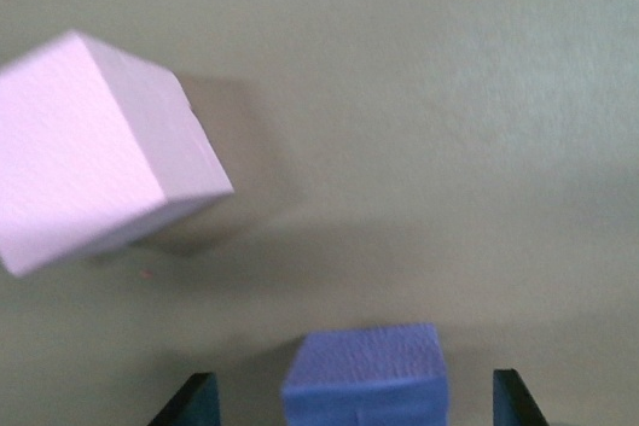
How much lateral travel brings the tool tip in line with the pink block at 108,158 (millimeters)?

Left 80 millimeters

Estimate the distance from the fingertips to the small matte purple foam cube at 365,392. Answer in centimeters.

0.6 centimeters

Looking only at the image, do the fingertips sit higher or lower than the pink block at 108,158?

Lower

